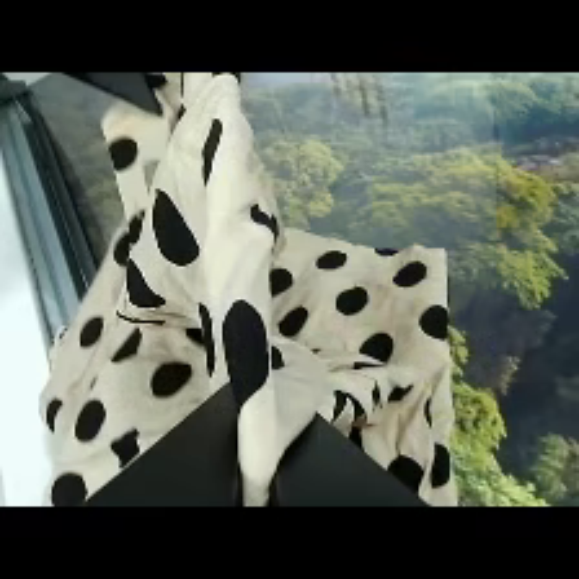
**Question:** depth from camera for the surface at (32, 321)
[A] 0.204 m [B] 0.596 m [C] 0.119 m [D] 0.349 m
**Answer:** B

